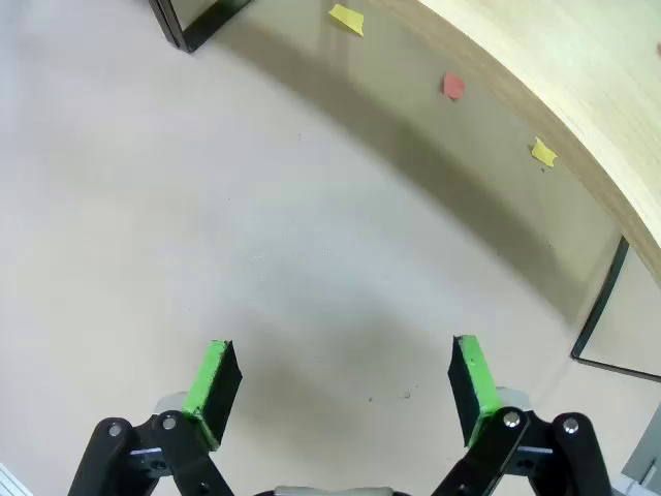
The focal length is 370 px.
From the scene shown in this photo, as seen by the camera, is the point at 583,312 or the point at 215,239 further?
the point at 583,312

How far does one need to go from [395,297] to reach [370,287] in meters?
0.018

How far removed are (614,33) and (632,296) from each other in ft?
0.882

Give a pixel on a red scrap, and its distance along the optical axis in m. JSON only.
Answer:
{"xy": [453, 85], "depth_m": 0.260}

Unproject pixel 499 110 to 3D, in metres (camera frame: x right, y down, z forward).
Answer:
(0.135, -0.117, 0.262)

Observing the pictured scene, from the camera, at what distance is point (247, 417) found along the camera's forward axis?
0.764ft

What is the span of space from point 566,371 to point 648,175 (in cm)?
21.8

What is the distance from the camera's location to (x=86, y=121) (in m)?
0.232

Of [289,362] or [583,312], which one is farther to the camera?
[583,312]

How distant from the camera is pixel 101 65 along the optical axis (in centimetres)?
23.5

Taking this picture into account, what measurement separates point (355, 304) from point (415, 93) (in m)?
0.161

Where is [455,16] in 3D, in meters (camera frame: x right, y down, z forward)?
(0.038, -0.073, 0.093)

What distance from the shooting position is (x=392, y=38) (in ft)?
0.845

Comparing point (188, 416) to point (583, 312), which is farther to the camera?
point (583, 312)

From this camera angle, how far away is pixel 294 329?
0.239 meters

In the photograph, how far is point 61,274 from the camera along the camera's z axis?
0.225 metres

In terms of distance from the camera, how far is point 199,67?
24.3 cm

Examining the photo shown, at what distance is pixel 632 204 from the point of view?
0.098 m
